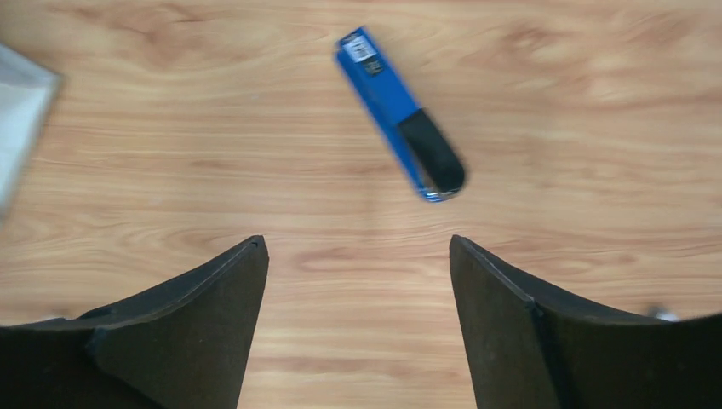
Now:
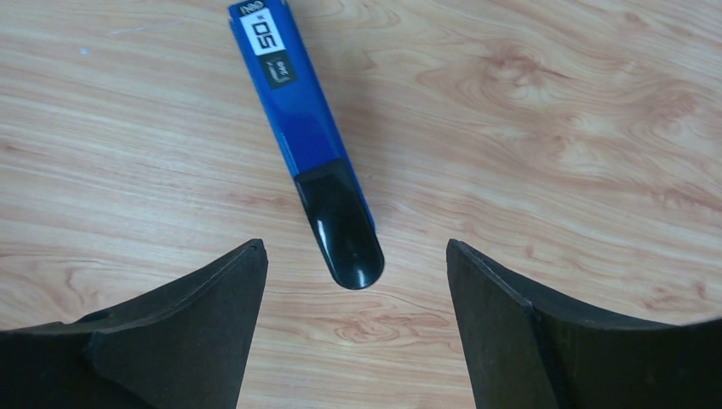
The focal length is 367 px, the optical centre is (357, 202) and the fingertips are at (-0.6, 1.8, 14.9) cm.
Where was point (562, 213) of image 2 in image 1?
[606, 135]
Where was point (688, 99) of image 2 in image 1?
[682, 24]
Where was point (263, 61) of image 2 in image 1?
[361, 65]
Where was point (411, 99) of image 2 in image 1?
[459, 77]
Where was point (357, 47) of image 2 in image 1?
[415, 53]
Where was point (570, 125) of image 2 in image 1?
[587, 67]
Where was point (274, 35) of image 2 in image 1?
[368, 48]
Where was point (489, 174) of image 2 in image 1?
[534, 117]
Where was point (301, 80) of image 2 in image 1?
[387, 69]
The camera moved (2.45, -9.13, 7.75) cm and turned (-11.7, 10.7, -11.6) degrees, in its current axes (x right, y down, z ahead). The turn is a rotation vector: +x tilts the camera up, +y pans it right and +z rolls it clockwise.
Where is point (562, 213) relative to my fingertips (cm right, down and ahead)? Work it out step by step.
In image 1: (606, 135)
Lens distortion: small
With the camera's turn undone = (606, 135) rotated by (11.7, -10.7, 11.6) degrees = (539, 108)
Shift in y = 108 - 213 = -105 px
Pixels from centre = 108 - 202 = -94 px
Depth = (focal length · move down - pixels from centre · move ahead) / shift = (367 · (-9.13) - (-94) · 7.75) / (-105) = (-3350.71 - (-728.5)) / (-105) = -2622.21 / (-105) = 25.0 cm
Right of the camera = (x - centre x) · depth / focal length = (562 - 357) · 25.0 / 367 = 14.0 cm
Down from the camera = (y - centre y) · depth / focal length = (213 - 202) · 25.0 / 367 = 0.7 cm
Offset = (right, down, depth) - fingertips = (14.0, 0.7, 25.0) - (-0.6, 1.8, 14.9) = (14.6, -1.1, 10.1) cm
Would the fingertips close on that exact spot? no
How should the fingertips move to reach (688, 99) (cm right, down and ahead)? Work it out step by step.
In image 1: (682, 24)
Lens distortion: small
With the camera's turn undone = (682, 24) rotated by (11.7, -10.7, 11.6) degrees = (634, 19)
Shift in y = 19 - 99 = -80 px
Pixels from centre = 19 - 202 = -183 px
Depth = (focal length · move down - pixels from centre · move ahead) / shift = (367 · (-9.13) - (-183) · 7.75) / (-80) = (-3350.71 - (-1418.25)) / (-80) = -1932.46 / (-80) = 24.2 cm
Right of the camera ≈ 22.2 cm
Down from the camera ≈ -6.9 cm
Offset = (right, down, depth) - fingertips = (22.2, -6.9, 24.2) - (-0.6, 1.8, 14.9) = (22.8, -8.7, 9.3) cm
Would the fingertips close on that exact spot? no
